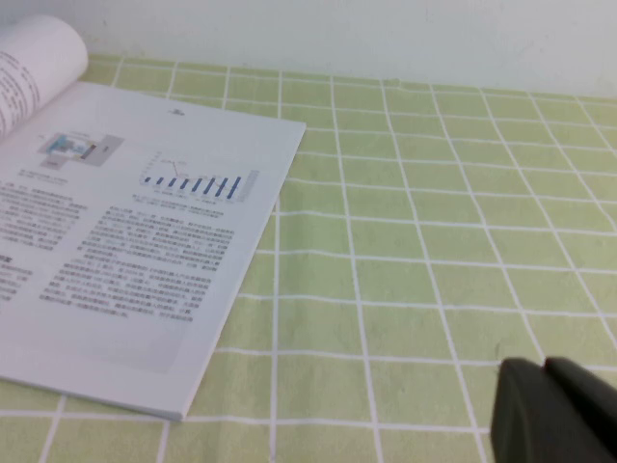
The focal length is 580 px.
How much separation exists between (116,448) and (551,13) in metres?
0.51

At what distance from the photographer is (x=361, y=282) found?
13.95 inches

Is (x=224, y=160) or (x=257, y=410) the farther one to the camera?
(x=224, y=160)

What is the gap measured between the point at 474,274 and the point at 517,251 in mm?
43

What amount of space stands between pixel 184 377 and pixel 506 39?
44.3 centimetres

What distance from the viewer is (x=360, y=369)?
304 millimetres

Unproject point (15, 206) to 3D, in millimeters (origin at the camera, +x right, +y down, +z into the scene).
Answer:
(-183, -24, 371)

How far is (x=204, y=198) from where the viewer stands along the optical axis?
1.313ft

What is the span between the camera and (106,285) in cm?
32.8

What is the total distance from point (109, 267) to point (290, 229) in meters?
0.12

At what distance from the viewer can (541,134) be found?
52.2 cm

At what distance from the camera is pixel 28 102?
432 mm

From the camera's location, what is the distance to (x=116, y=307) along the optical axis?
31.7cm

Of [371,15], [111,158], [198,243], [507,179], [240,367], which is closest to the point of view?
[240,367]

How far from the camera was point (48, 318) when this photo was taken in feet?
1.00

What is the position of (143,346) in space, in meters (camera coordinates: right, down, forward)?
(-0.083, 0.052, 0.299)

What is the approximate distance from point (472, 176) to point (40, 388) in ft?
1.10

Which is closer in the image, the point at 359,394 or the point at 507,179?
the point at 359,394

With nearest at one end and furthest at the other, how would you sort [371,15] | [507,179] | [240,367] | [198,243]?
[240,367]
[198,243]
[507,179]
[371,15]

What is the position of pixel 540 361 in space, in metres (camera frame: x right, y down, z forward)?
(0.127, 0.064, 0.322)

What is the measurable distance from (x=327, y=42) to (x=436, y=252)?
0.866ft

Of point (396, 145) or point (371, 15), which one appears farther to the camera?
point (371, 15)

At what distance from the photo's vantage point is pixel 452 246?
15.35 inches
